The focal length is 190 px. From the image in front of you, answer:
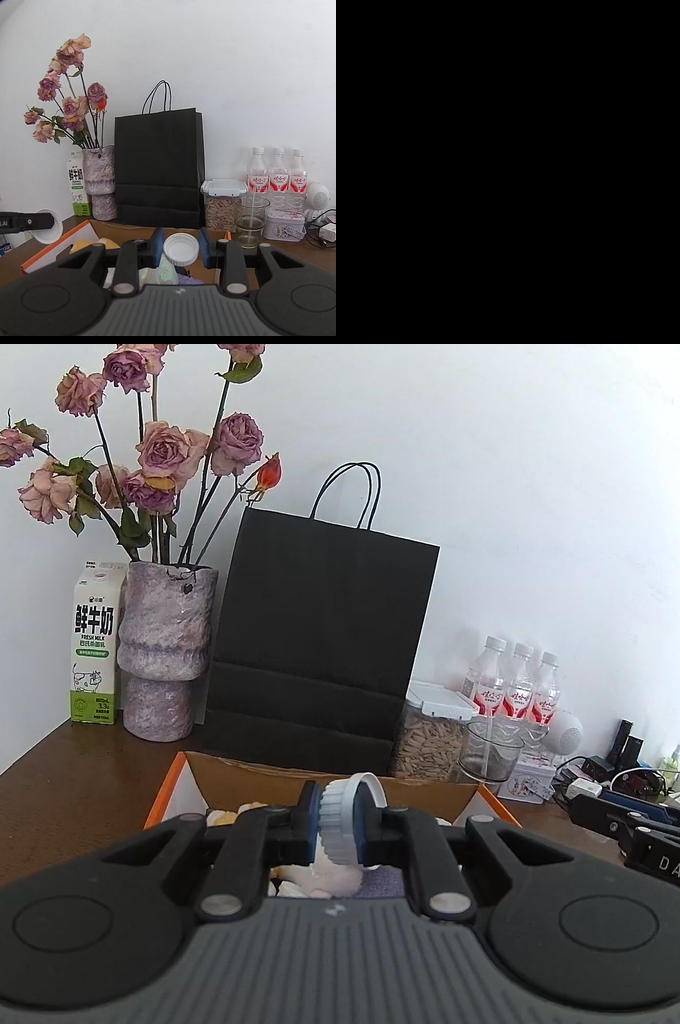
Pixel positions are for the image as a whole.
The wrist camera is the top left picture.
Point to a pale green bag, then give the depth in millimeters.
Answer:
[166,270], 224 millimeters

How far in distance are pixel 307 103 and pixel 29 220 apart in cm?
67.6

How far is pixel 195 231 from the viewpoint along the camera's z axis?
0.36 meters

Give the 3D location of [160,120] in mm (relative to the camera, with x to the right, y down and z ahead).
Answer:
(-21, -127, 504)

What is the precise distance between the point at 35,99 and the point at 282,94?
3.718 ft

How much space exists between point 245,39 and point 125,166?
55.8 centimetres

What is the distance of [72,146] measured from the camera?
755mm

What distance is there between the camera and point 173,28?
0.55 meters

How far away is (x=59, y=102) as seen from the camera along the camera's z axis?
2.494 ft

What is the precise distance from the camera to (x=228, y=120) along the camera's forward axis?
0.55 m

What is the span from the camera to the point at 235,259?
0.07 meters

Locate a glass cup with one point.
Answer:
[250, 219]

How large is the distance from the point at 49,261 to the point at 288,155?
654 millimetres

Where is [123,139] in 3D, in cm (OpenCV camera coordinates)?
(-13.1, -8.6, 54.8)

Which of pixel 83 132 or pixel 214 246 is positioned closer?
pixel 214 246

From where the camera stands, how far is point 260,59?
48.1cm

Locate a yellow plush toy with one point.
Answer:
(80,245)

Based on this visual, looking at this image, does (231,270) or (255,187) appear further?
(255,187)

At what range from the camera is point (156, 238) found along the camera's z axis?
4.16 inches

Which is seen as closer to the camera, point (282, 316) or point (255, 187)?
point (282, 316)
